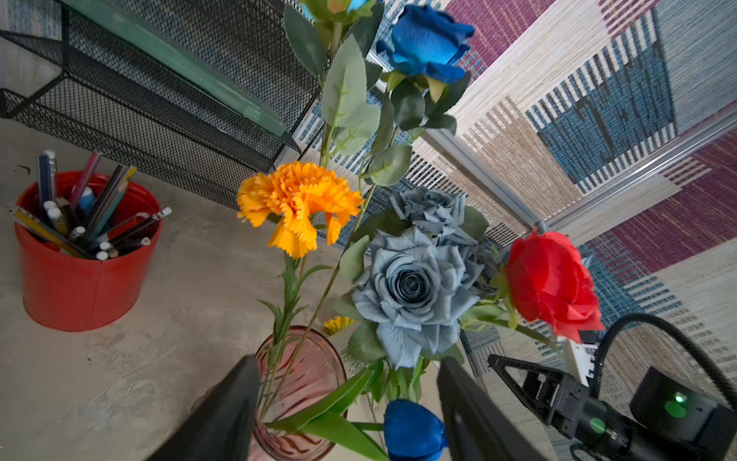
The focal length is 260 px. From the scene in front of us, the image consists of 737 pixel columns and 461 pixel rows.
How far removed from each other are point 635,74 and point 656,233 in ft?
1.228

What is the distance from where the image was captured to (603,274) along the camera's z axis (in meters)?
0.684

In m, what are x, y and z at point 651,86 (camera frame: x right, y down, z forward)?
(0.600, -0.260, 0.522)

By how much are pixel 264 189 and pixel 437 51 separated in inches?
6.09

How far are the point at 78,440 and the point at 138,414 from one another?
4.7 centimetres

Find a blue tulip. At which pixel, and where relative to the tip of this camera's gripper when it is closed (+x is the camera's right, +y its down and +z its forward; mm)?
[415, 431], offset (39, 80, 77)

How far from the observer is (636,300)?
621mm

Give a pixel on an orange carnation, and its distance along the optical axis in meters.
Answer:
(299, 203), 0.138 meters

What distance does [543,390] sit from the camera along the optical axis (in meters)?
0.346

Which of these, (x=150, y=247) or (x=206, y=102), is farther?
(x=206, y=102)

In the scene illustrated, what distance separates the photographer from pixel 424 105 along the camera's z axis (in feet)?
0.692

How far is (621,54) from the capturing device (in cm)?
47.1

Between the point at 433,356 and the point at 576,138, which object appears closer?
the point at 433,356

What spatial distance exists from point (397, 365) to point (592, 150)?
2.468 ft

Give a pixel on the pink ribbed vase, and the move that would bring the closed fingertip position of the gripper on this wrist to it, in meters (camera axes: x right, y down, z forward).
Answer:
[302,378], offset (-0.055, 0.097, 0.166)

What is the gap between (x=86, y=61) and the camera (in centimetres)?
36.8

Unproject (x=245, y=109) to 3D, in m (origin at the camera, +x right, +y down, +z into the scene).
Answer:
(-0.132, -0.128, 0.308)

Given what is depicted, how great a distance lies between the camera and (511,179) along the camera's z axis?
67.2 centimetres

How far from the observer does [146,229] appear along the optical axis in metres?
0.287
